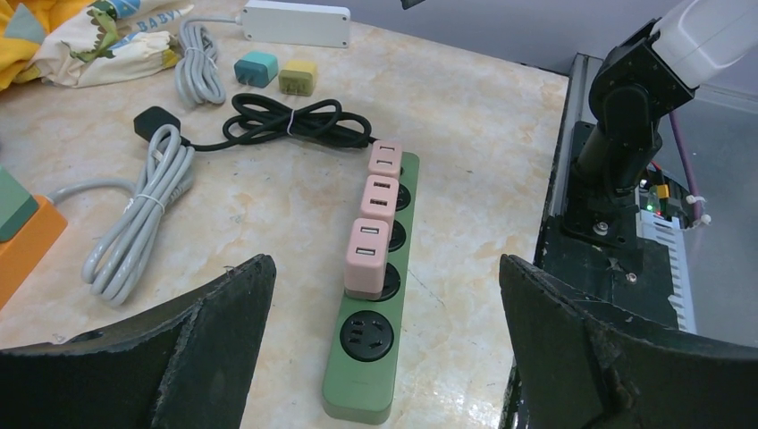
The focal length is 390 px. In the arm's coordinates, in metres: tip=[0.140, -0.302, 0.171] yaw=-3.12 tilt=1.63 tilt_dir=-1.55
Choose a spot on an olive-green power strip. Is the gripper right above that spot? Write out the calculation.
Olive-green power strip: at (358, 382)
Where the gripper would land: (375, 386)
Error right in the picture ≈ -0.011 m
Error up in the picture ≈ 0.002 m
Picture right, in the arm's axes = (cos(yaw), sin(yaw)) = (cos(-3.12), sin(-3.12)) = (-1.000, -0.022)
Picture up, in the arm's axes = (-sin(yaw), cos(yaw)) = (0.022, -1.000)
Move = error right · picture right + error up · picture up = -0.011 · (-1.000, -0.022) + 0.002 · (0.022, -1.000) = (0.011, -0.002) m
New position = tip + move = (0.140, -0.302) + (0.011, -0.002) = (0.151, -0.304) m
Length of the move = √(0.011² + (-0.002)²) = 0.011 m
Lined up (within 0.02 m)? 0.011 < 0.02, so yes
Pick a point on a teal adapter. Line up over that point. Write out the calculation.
Teal adapter: at (256, 69)
Where the gripper would land: (375, 386)
Error right in the picture ≈ -0.159 m
Error up in the picture ≈ 0.384 m
Picture right, in the arm's axes = (cos(yaw), sin(yaw)) = (cos(-3.12), sin(-3.12)) = (-1.000, -0.022)
Picture up, in the arm's axes = (-sin(yaw), cos(yaw)) = (0.022, -1.000)
Move = error right · picture right + error up · picture up = -0.159 · (-1.000, -0.022) + 0.384 · (0.022, -1.000) = (0.167, -0.381) m
New position = tip + move = (0.140, -0.302) + (0.167, -0.381) = (0.307, -0.683) m
Length of the move = √(0.167² + (-0.381)²) = 0.416 m
Lined up already (within 0.02 m)? 0.416 ≥ 0.02, so no
